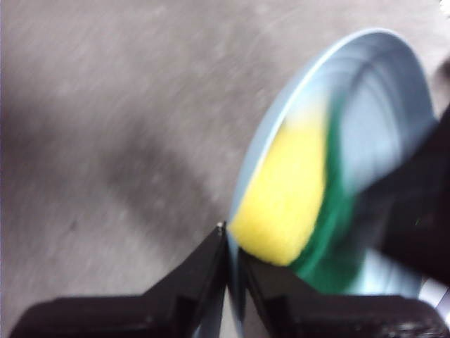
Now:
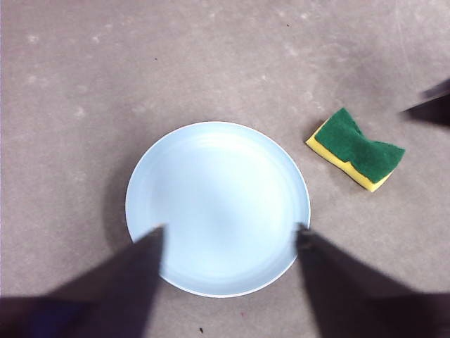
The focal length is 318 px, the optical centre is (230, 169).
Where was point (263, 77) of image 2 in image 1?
[147, 12]
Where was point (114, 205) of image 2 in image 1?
out of view
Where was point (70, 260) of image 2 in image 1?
out of view
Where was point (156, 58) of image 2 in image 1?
out of view
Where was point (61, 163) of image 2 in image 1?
out of view
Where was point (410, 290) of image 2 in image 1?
on the gripper
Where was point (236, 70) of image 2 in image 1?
out of view
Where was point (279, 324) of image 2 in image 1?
out of view
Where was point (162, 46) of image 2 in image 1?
out of view
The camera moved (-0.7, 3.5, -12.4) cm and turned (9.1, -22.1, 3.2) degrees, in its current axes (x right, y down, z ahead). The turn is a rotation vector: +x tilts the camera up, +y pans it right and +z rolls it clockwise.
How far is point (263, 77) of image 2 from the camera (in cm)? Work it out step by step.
In image 1: (147, 12)
Lens distortion: small
Without the rotation = (147, 12) rotated by (-9.1, 22.1, -3.2) degrees = (267, 75)
Disparity in x = 267 - 263 = 4 px, too small to triangulate
Depth by eye ≈ 47.0 cm
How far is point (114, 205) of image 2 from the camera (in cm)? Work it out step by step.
In image 1: out of view, so can't triangulate
Depth by eye ≈ 35.6 cm
